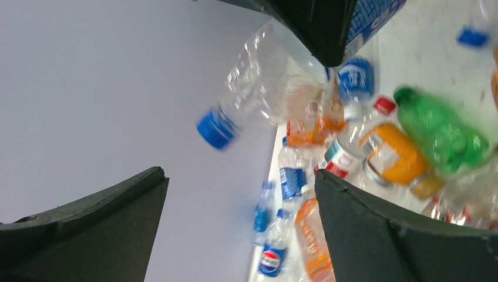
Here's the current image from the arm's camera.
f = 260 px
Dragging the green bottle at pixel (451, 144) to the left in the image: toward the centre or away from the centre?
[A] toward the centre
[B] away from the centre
[A]
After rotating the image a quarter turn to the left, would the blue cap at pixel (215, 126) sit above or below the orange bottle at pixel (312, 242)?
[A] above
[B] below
[B]
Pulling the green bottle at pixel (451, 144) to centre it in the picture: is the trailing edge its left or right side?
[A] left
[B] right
[B]
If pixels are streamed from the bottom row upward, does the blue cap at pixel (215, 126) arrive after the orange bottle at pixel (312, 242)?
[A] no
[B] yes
[B]
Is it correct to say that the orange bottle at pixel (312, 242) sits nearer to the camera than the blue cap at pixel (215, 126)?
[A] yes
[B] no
[B]
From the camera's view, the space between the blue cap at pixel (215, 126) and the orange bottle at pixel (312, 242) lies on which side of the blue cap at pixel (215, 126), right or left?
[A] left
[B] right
[B]
